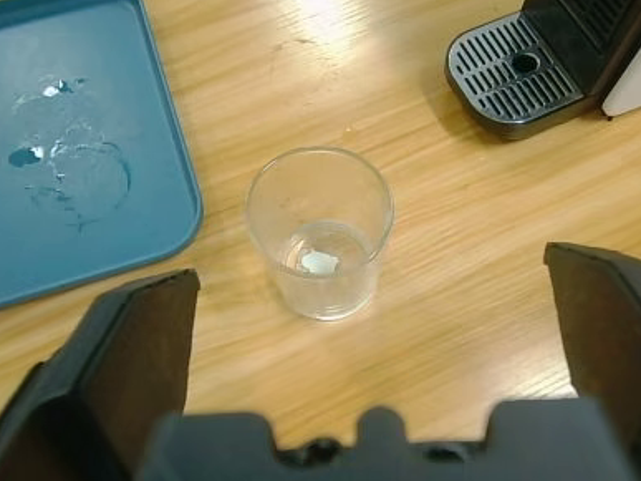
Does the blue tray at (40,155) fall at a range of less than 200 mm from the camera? no
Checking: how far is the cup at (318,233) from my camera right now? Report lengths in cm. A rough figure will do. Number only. 32
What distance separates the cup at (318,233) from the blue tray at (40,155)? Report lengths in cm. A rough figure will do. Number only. 20
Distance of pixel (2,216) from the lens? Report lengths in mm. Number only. 341
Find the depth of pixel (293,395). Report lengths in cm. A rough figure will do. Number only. 28
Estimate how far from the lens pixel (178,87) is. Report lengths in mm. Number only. 382
